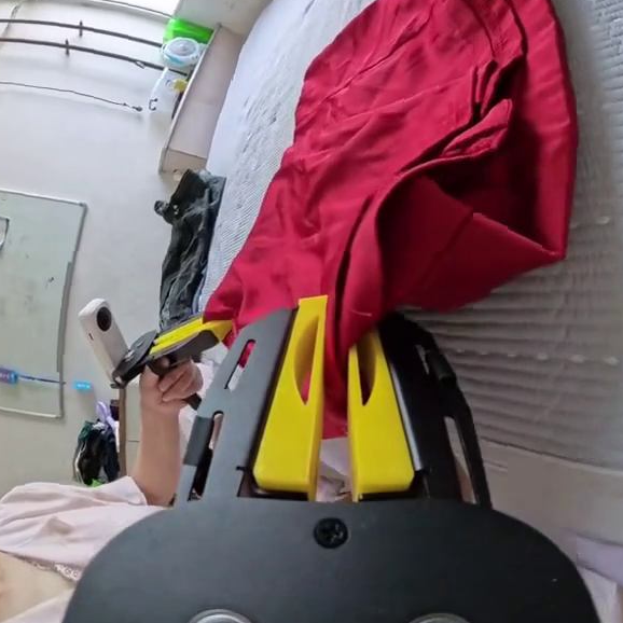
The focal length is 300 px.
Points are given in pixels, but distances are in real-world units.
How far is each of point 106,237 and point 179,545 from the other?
2.05 meters

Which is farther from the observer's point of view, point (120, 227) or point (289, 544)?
point (120, 227)

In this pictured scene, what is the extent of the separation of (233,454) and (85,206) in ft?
6.95

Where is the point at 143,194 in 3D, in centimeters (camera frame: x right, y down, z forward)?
(-109.3, -73.1, 169.9)

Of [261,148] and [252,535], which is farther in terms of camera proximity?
[261,148]

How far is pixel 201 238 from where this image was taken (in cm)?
92.5

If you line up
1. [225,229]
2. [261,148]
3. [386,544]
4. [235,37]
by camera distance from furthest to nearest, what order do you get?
1. [235,37]
2. [225,229]
3. [261,148]
4. [386,544]

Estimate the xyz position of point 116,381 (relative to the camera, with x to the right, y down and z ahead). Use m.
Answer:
(-0.240, 0.086, 0.326)

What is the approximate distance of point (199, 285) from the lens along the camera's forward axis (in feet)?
2.98

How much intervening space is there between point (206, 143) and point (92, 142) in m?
0.82

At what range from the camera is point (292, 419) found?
0.07 meters

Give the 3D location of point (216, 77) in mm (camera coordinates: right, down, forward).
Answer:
(-665, -1520, 1577)

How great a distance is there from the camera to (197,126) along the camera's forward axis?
5.108ft

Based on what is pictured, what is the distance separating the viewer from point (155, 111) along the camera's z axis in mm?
1652

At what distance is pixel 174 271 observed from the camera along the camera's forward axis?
3.625ft

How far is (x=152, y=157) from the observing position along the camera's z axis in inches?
67.10

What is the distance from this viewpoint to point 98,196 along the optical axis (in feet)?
5.11

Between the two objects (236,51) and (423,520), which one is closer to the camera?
(423,520)

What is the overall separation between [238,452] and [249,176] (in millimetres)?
740

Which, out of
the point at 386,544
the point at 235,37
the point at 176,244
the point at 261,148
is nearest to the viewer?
the point at 386,544

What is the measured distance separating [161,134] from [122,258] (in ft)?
2.88

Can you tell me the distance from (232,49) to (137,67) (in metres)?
0.71

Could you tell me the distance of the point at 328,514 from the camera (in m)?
0.05
